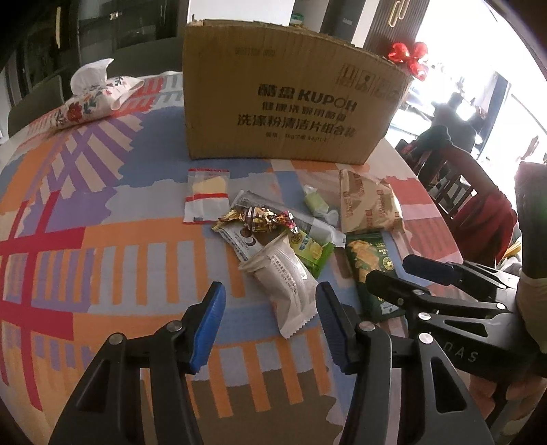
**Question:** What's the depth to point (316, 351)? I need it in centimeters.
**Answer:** Point (316, 351) sits about 13.5 cm away.

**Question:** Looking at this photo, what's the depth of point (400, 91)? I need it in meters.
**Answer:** Somewhere near 0.155 m.

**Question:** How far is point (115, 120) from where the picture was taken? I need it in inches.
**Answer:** Somewhere near 9.7 in.

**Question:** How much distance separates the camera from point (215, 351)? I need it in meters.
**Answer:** The camera is 0.124 m from point (215, 351).

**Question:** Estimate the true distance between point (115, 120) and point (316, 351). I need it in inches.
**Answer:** Just about 16.7 in.

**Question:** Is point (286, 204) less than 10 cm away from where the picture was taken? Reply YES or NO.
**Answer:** NO

